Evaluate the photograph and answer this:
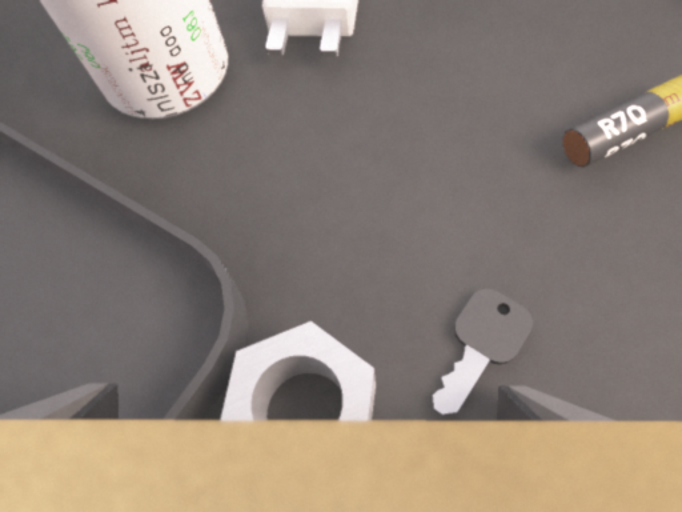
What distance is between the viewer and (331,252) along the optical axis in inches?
7.23

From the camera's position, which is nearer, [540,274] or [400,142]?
[540,274]

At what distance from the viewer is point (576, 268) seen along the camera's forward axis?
6.85 inches

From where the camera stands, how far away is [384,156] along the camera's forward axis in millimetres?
199

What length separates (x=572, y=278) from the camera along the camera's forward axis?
0.567 feet

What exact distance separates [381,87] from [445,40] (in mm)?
36

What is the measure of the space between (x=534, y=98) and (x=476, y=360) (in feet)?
0.35

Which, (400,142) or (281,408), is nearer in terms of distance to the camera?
(281,408)

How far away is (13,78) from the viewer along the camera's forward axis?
233 mm

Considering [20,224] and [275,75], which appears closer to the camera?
[20,224]

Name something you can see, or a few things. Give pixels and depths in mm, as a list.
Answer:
- charger (309, 22): 221 mm
- battery (624, 124): 180 mm
- nut (293, 360): 152 mm
- key (482, 344): 163 mm

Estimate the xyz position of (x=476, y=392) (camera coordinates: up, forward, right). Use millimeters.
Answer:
(-41, 160, 40)

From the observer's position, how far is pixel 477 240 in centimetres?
18.1

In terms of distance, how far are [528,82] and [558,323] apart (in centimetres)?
9.8

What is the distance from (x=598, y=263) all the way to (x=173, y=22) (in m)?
0.16

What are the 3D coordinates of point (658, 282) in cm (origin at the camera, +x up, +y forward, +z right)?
(-0.8, 17.0, 10.0)

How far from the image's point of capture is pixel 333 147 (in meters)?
0.20

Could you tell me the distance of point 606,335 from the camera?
164mm
